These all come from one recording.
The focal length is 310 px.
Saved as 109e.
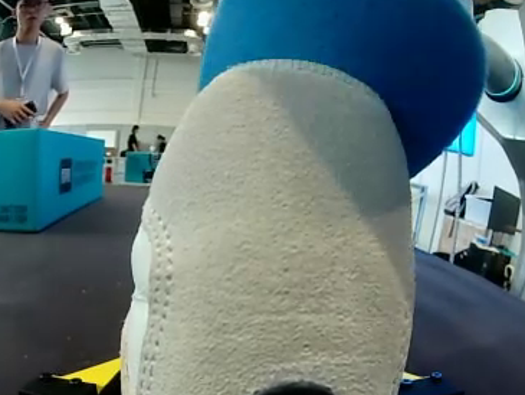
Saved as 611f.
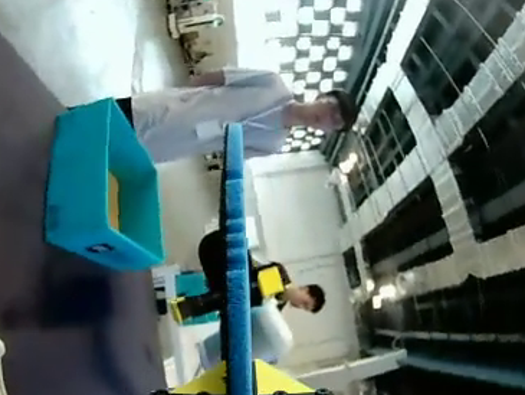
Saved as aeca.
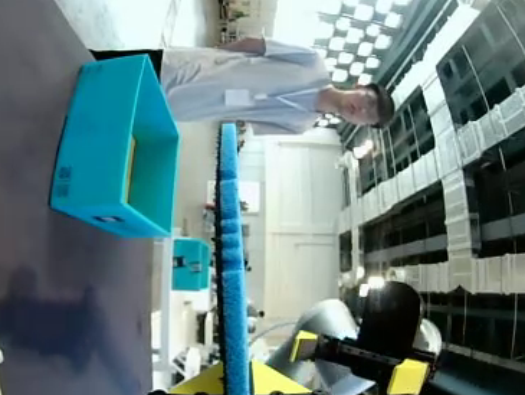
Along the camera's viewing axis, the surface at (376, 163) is 7057 millimetres out.
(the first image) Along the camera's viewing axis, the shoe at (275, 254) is 52 millimetres out.
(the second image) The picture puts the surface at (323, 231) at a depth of 7557 millimetres.
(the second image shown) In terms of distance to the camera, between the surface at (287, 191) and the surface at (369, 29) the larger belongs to the surface at (287, 191).
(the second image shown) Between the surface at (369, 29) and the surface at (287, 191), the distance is 4510 millimetres.
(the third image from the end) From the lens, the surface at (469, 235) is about 2365 millimetres away.
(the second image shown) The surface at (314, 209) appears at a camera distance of 7727 millimetres.
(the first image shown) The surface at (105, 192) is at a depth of 726 millimetres.
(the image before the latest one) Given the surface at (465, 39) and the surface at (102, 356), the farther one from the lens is the surface at (465, 39).
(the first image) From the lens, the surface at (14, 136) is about 294 millimetres away.
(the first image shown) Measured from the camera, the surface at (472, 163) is 2599 millimetres away.
